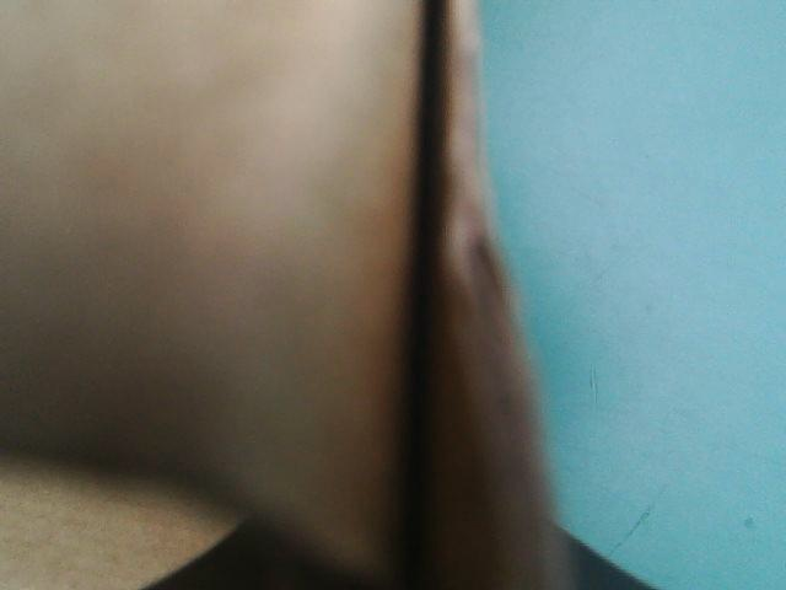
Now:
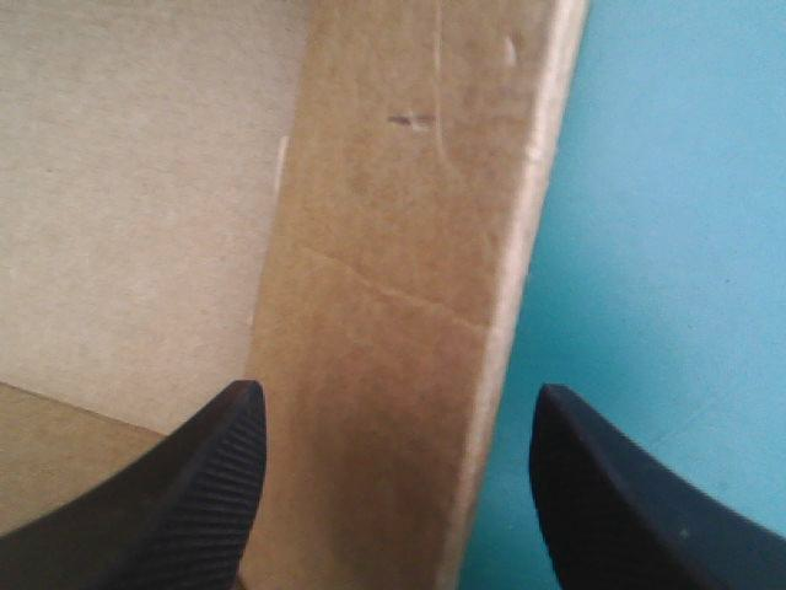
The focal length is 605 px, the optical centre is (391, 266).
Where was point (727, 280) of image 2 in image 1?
[647, 156]
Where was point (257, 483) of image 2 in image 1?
on the gripper
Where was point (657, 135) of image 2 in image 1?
[595, 53]
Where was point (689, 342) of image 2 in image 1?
[621, 203]
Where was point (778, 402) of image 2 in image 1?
[685, 243]
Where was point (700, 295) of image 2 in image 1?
[628, 168]
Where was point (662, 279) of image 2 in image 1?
[601, 158]
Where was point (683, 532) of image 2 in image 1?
on the gripper
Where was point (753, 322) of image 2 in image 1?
[666, 185]
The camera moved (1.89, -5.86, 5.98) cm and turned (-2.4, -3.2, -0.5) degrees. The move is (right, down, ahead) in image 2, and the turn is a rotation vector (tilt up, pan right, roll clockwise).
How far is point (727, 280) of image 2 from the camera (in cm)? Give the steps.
Match in image 1: (647, 156)
Lens distortion: small
Corrected for the turn = (647, 156) rotated by (2.4, 3.2, 0.5) degrees = (691, 129)
Shift in y = 129 − 280 = -151 px
Pixels from centre = 129 − 266 = -137 px
Depth = (focal length × move down − pixels from centre × move ahead) ÷ shift = (605 × (-5.86) − (-137) × 5.98) ÷ (-151) = (-3545.3 − (-819.26)) ÷ (-151) = -2726.04 ÷ (-151) = 18.1 cm
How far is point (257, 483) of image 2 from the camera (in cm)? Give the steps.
Match in image 1: it moves with the camera, so can't triangulate
Depth ≈ 11.6 cm
